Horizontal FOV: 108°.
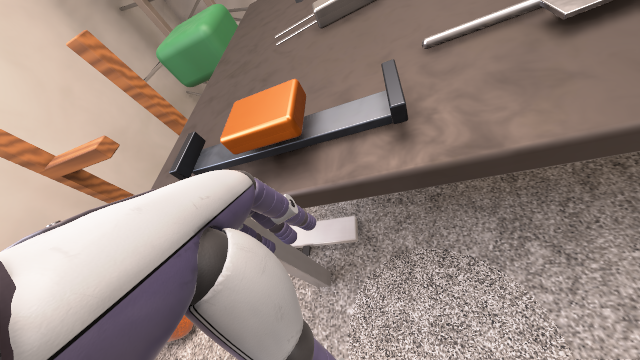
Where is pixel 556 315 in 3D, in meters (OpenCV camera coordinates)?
(0.766, 0.439, 0.758)

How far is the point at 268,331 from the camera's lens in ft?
0.26

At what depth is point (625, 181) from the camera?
0.87m

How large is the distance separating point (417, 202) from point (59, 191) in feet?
5.93

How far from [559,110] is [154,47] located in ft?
8.03

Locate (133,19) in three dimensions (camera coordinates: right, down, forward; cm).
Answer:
(-138.6, -119.3, 173.9)

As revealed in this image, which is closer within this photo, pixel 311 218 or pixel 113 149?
pixel 311 218

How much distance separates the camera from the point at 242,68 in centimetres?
70.4

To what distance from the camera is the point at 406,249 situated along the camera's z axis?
1.05 metres

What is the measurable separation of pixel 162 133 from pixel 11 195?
862 millimetres

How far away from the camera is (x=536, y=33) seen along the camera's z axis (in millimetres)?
326

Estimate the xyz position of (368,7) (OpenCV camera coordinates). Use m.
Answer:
(0.121, -0.431, 0.585)

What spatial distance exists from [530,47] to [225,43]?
1135mm

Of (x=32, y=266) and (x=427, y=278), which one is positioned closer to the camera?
(x=32, y=266)

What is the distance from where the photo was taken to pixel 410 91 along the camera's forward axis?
1.194ft

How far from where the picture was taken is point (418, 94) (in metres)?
0.35

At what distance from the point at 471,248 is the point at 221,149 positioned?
1.01 metres

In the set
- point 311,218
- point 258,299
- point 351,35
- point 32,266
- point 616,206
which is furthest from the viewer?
point 616,206

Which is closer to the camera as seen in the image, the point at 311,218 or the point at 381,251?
the point at 311,218

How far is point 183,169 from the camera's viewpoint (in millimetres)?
440

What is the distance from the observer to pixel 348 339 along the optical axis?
37.48 inches

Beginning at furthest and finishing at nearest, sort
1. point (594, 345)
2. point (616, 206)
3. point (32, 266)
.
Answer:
point (616, 206) → point (594, 345) → point (32, 266)

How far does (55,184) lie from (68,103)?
462 mm
